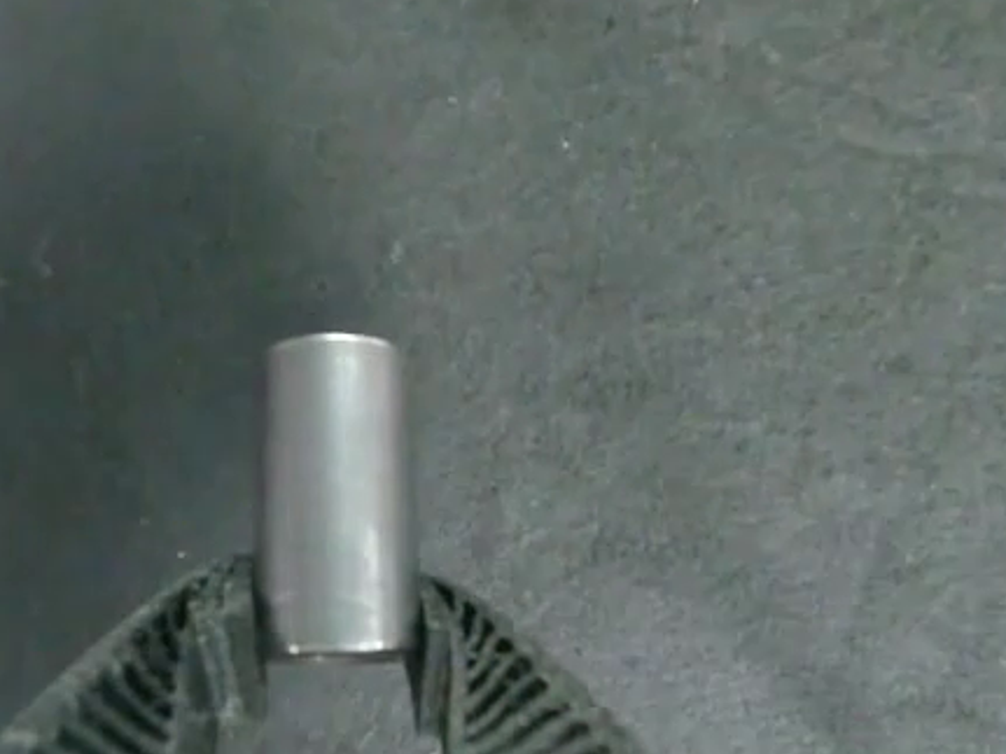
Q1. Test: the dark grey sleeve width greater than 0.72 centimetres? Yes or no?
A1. Yes

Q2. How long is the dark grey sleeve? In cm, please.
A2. Approx. 3.9 centimetres

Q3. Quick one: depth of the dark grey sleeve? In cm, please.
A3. Approx. 12.5 centimetres

